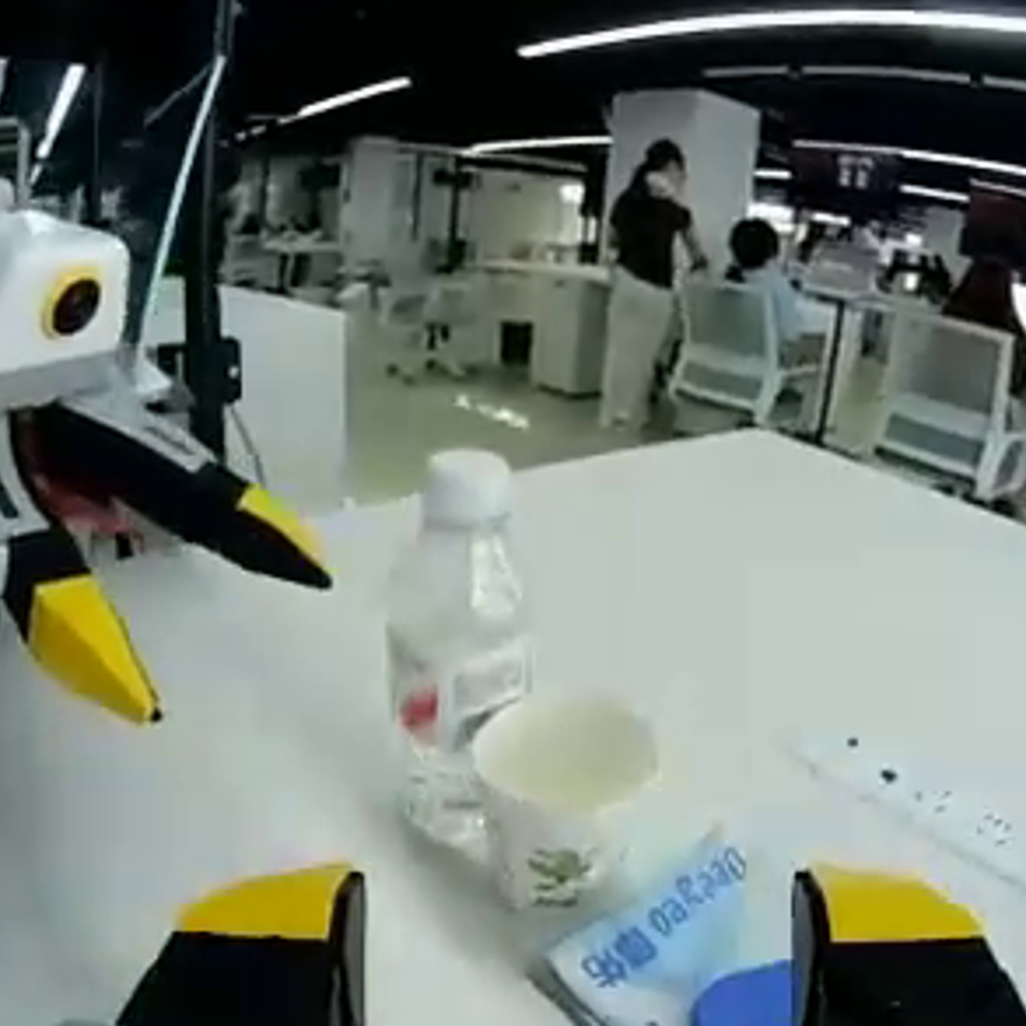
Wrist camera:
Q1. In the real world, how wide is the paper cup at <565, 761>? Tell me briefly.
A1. Looks like 2.3 inches.

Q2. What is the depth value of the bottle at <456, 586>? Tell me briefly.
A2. Roughly 10.7 inches.

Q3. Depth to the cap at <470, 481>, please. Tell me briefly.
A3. Depth: 10.5 inches.

